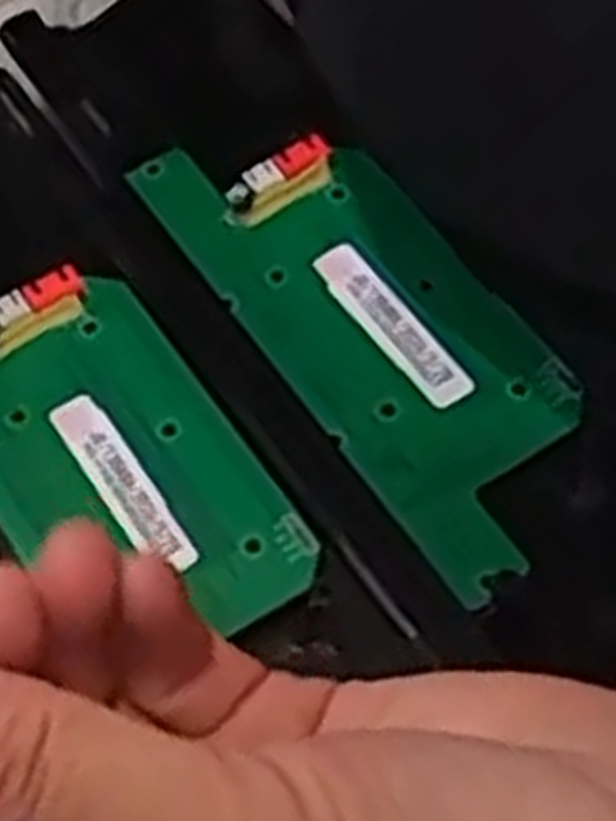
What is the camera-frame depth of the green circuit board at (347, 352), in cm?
33.9
